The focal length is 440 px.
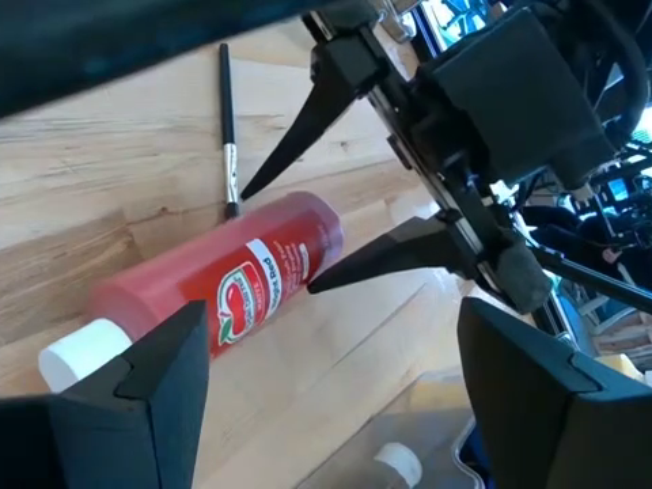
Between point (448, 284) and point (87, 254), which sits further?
point (448, 284)

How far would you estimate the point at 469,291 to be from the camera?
20.49 inches

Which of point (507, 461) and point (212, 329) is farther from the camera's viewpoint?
point (212, 329)

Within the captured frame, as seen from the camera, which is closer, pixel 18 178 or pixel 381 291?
pixel 18 178

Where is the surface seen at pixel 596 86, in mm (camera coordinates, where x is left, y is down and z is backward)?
(-106, -62, -183)

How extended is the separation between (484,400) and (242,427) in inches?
6.28

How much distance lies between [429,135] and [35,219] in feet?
0.56

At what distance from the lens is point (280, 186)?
306 millimetres

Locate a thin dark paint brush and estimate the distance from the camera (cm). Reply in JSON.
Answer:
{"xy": [226, 122], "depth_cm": 27.7}

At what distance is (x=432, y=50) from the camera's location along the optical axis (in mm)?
672

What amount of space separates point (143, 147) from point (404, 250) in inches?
5.72

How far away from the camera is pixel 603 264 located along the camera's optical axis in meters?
1.70

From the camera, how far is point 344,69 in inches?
7.54

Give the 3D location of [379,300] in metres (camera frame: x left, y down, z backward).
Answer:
(-0.042, 0.046, -0.361)

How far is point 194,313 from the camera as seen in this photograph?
9.4 cm

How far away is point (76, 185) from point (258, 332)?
122mm

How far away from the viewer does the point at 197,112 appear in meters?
0.27

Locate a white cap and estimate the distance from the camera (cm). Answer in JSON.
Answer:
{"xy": [78, 359], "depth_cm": 13.9}

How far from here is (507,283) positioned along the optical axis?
0.21 meters
